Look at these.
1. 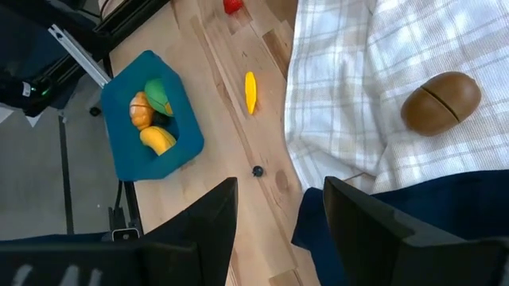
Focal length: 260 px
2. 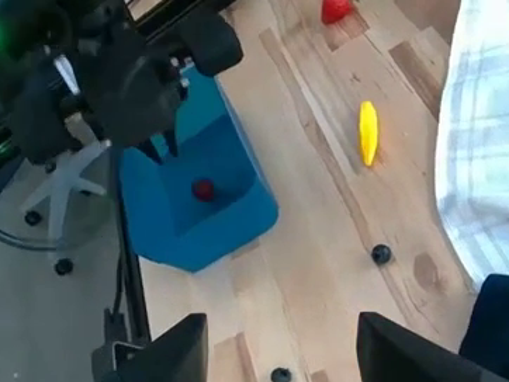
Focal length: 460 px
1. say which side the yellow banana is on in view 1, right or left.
left
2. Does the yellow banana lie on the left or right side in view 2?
right
